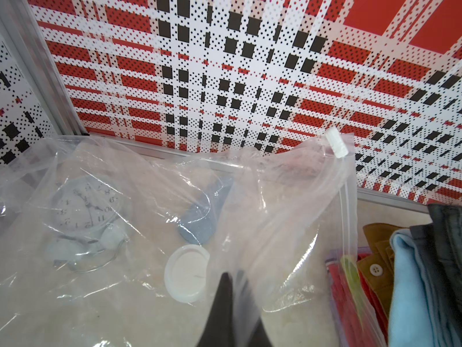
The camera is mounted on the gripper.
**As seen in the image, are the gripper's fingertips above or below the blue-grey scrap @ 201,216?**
below

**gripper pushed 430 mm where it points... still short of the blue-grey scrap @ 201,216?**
no

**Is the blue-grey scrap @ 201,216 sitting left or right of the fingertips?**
left

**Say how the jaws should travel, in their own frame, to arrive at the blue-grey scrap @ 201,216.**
57 mm left, 155 mm down and 238 mm forward

